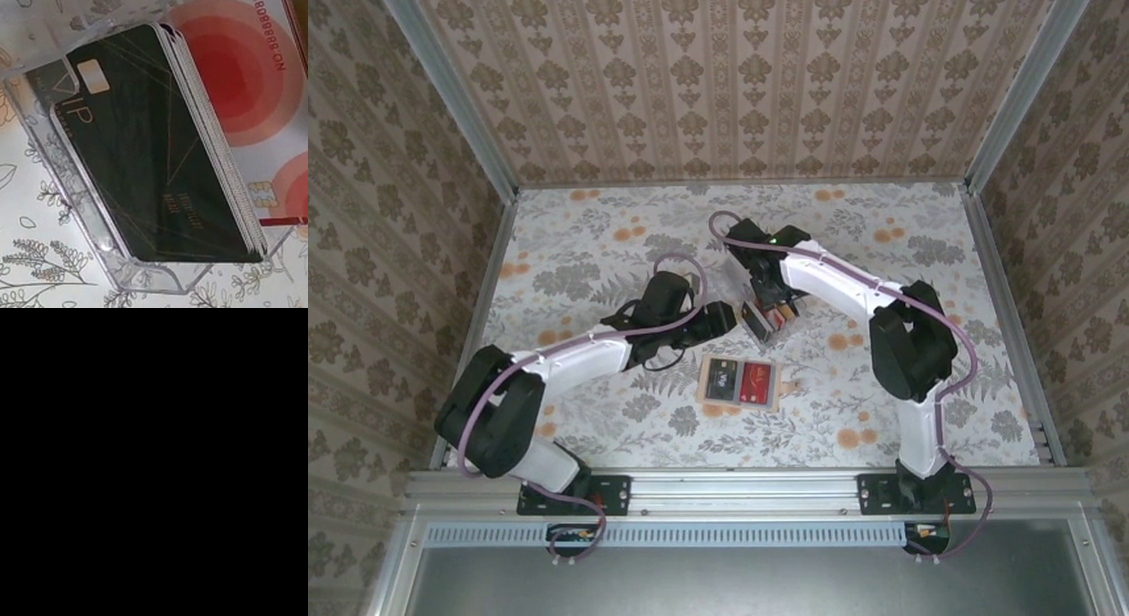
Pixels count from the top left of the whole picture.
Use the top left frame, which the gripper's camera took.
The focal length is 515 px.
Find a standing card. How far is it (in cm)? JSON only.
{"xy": [149, 160], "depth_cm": 17.2}
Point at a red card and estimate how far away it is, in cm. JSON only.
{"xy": [267, 105], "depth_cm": 16.6}
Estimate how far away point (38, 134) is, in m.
0.186
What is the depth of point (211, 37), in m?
0.163
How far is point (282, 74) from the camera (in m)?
0.158
